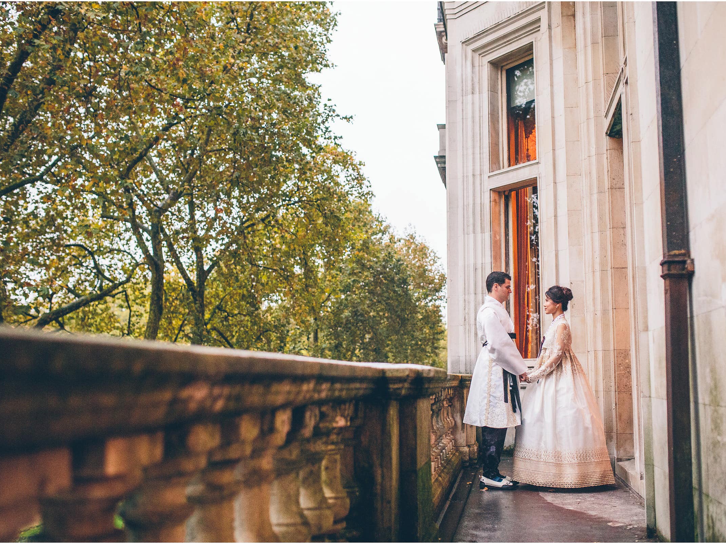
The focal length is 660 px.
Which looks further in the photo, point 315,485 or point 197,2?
point 197,2

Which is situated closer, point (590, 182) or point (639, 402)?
point (639, 402)

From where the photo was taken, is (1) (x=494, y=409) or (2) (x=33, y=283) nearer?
(1) (x=494, y=409)

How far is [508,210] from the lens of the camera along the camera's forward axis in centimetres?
1063

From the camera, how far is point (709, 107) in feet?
9.95

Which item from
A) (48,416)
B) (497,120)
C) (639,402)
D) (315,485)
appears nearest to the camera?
(48,416)

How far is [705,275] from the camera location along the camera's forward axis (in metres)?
3.17

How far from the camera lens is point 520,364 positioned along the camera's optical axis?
6.48 metres

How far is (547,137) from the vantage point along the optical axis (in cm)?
929

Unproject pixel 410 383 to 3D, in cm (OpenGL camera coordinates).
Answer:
(24, -56, -327)

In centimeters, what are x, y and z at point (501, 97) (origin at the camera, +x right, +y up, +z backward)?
(234, 293, -1103)

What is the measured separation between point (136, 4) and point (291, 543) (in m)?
11.1

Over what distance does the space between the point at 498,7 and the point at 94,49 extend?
6.79 meters

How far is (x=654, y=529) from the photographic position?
4094 millimetres

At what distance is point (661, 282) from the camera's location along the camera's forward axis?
12.2 feet

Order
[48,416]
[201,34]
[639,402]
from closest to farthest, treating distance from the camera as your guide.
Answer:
[48,416] → [639,402] → [201,34]

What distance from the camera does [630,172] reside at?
517cm

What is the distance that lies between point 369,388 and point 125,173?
12260mm

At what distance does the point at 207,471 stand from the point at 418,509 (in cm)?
199

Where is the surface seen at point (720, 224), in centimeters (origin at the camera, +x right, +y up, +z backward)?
(161, 22, -292)

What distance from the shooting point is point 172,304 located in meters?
18.2

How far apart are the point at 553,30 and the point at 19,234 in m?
9.54

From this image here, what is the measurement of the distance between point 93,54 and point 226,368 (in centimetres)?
1157
